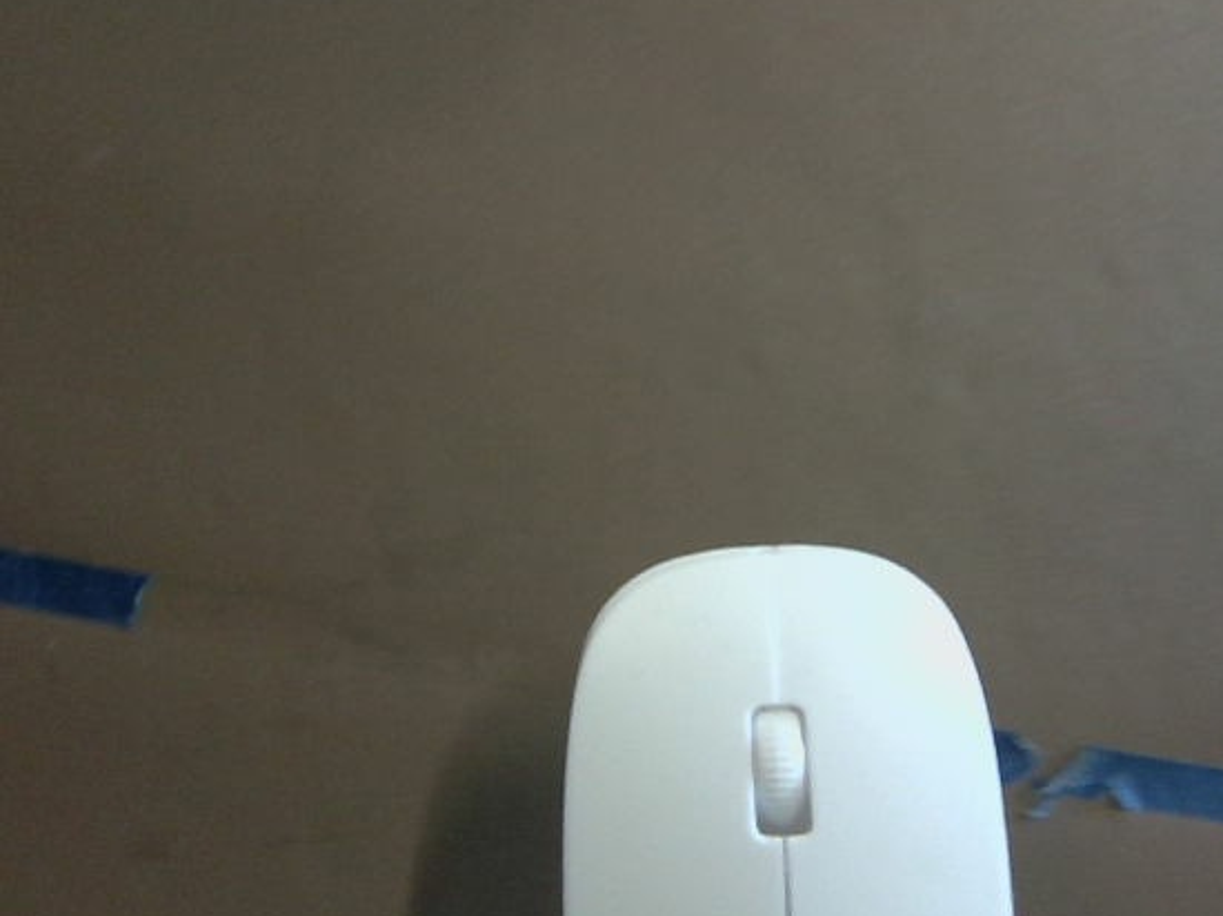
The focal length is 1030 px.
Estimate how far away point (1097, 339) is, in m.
0.192
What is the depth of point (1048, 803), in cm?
19.1
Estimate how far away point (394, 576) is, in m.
0.189
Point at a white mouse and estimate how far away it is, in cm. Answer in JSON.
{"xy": [783, 797], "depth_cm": 11.7}
